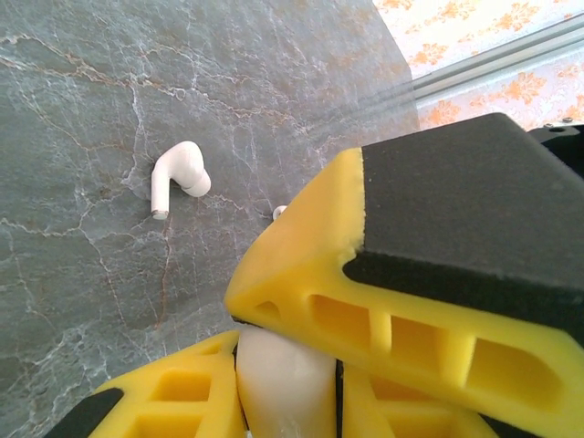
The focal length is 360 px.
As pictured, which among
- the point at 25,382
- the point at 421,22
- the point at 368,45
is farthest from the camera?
the point at 421,22

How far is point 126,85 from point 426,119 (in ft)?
2.030

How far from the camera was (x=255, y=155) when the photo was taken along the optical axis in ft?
0.638

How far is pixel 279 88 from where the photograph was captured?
0.230 m

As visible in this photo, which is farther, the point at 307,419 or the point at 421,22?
the point at 421,22

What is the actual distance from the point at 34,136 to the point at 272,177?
0.119 meters

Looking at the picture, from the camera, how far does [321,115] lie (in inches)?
10.82

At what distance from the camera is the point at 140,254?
0.127m

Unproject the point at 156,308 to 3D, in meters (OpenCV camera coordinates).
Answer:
(-0.047, 0.032, 0.128)

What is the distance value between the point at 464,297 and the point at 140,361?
0.111 m

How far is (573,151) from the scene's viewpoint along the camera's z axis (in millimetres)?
71

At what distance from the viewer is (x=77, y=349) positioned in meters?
0.104

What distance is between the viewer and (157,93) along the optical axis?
0.480 ft

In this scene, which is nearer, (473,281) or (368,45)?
(473,281)

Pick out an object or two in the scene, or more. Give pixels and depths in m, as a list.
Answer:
- table (178,175): 0.137 m

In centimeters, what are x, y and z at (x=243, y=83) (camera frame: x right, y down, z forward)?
(-2.5, -7.5, 19.8)

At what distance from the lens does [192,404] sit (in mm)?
59
